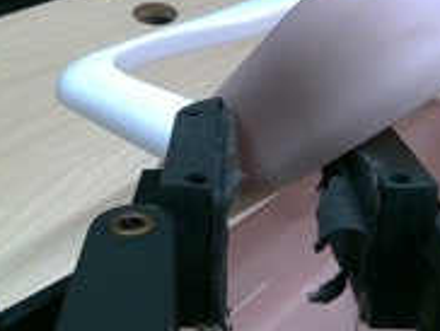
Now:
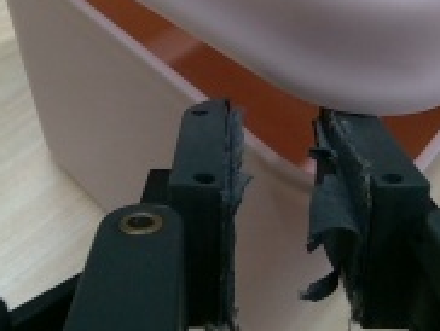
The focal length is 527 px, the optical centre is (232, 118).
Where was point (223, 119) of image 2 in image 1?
on the gripper
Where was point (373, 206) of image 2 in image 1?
on the gripper
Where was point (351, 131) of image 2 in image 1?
on the gripper
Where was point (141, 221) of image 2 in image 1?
on the gripper
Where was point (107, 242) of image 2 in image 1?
on the gripper
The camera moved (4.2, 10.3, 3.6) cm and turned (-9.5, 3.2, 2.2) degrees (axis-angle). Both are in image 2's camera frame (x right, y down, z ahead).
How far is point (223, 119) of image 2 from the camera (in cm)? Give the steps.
Same point in image 1: it moves with the camera, so can't triangulate
Depth ≈ 9.7 cm
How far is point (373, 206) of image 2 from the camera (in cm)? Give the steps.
Same point in image 1: it moves with the camera, so can't triangulate
Depth ≈ 7.5 cm
